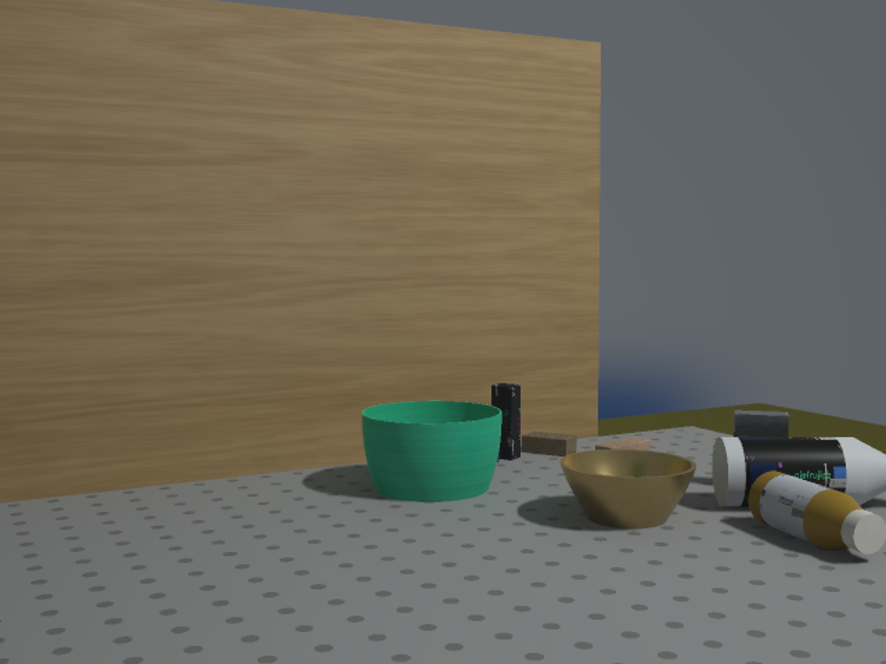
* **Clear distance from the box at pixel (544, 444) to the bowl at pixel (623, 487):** 19.7 cm
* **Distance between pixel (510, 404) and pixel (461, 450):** 19.1 cm
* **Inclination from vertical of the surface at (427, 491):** 18 deg
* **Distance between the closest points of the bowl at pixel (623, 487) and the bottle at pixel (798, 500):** 4.7 cm
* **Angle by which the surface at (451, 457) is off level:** 83 deg
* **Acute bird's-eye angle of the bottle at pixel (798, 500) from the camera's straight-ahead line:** 19 deg
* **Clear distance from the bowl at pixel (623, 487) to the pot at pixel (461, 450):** 7.9 cm
